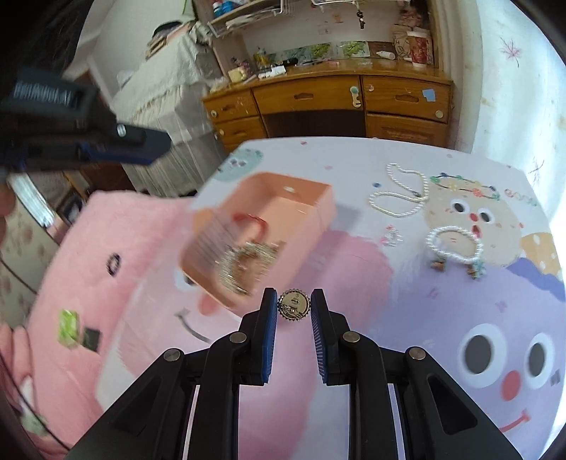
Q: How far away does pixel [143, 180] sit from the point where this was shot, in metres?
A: 1.686
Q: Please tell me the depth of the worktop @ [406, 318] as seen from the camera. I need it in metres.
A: 0.183
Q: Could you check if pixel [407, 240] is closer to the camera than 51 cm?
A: Yes.
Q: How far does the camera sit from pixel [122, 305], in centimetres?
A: 47.7
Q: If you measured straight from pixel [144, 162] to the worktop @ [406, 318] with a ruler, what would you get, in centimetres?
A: 25.4
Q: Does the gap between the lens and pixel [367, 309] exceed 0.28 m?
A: No.
